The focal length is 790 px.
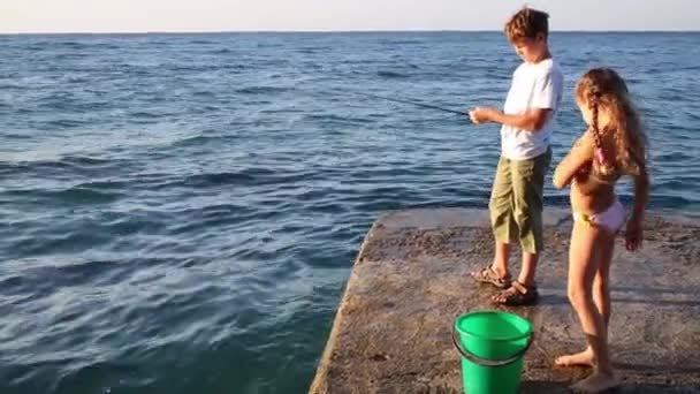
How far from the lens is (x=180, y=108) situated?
71.7 feet

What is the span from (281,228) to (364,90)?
19008 millimetres

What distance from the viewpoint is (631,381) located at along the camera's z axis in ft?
12.7

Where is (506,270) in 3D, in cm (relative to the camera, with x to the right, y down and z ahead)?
(99, 46, 500)

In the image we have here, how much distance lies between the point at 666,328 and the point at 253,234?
5.26m

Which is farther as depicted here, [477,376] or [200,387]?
[200,387]

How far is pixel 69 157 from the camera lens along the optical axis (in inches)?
542

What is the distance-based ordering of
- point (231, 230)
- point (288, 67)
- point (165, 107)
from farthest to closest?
point (288, 67) → point (165, 107) → point (231, 230)

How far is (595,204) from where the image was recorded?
370 cm

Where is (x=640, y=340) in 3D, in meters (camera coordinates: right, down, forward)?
(1.59, 0.79, 4.33)

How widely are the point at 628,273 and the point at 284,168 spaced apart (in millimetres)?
8208

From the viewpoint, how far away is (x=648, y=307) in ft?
15.7

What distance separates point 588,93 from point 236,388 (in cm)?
294

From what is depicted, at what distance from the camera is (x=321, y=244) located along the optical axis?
8.42 meters

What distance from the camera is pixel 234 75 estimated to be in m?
35.2

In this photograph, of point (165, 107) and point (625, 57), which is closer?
point (165, 107)

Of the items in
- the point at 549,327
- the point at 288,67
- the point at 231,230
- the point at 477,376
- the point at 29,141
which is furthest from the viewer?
the point at 288,67

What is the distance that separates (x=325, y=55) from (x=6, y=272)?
5015cm

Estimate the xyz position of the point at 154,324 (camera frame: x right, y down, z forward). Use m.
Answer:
(-1.54, 1.00, 6.22)

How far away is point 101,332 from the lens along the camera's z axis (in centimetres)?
611

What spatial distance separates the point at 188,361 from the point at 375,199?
18.1ft

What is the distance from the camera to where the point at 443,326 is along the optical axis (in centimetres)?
455

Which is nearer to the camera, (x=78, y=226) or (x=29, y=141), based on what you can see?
(x=78, y=226)
